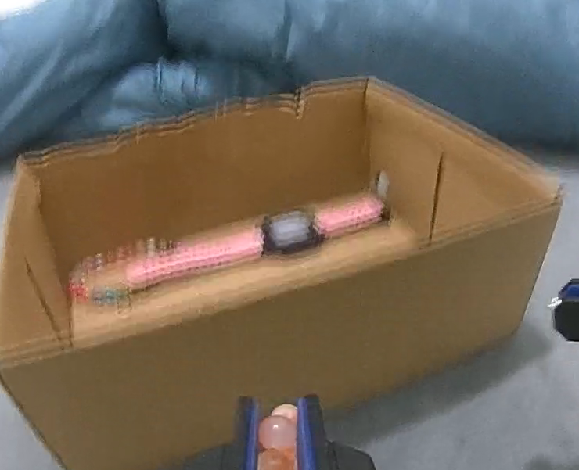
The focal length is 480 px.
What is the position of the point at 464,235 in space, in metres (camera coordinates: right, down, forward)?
(0.081, -0.002, 0.214)

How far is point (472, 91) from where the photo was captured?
481mm

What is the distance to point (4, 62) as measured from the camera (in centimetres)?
50.4

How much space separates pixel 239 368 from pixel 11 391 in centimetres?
9.9

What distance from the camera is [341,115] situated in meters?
0.404

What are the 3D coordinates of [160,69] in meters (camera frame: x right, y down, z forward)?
(-0.174, -0.232, 0.625)

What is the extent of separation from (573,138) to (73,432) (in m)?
0.583

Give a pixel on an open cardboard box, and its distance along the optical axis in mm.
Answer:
(269, 350), 204 mm

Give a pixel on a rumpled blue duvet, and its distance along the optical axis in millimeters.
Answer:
(269, 22), 497 millimeters

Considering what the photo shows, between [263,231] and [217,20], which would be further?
[217,20]

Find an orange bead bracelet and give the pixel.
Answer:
(275, 467)

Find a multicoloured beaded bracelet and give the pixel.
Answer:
(102, 285)

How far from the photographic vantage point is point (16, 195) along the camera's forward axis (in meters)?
0.270

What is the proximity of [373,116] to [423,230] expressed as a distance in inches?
4.20

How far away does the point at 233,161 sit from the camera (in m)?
0.388

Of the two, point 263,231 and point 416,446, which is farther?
point 263,231

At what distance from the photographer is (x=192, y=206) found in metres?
0.393

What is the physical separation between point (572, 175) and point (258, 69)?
1.347 ft

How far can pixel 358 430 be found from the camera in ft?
0.808

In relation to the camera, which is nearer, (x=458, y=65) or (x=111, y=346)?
(x=111, y=346)

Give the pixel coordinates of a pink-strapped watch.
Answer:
(285, 234)

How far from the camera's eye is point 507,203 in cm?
27.8
